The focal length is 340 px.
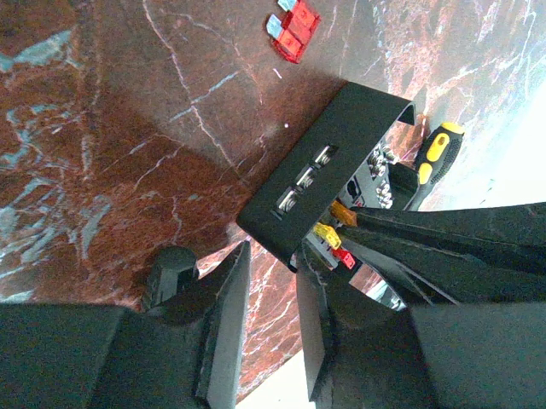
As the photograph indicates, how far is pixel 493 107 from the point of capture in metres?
0.368

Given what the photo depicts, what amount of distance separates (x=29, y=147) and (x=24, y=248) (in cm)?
2.9

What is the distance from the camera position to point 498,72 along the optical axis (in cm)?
31.5

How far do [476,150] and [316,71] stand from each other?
36.2 centimetres

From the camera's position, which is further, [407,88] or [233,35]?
[407,88]

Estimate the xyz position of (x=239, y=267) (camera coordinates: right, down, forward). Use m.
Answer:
(-0.012, 0.021, 0.112)

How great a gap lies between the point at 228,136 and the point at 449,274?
0.088 m

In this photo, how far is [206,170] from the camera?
12.2 centimetres

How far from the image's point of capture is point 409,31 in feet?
0.561

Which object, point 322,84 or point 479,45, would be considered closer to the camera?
point 322,84

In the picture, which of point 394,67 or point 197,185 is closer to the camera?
point 197,185

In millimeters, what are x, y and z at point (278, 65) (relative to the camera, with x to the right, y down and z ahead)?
(2, -51, 121)

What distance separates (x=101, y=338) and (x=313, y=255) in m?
0.097

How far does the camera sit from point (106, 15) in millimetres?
77

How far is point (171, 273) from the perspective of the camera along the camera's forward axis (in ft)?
0.366

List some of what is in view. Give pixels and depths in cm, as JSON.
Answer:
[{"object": "fuse box", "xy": [323, 162], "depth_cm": 13.9}, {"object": "black-and-yellow screwdriver", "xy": [435, 153], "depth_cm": 25.5}]

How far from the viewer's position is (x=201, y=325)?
6.1cm

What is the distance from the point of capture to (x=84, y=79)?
8.0 centimetres
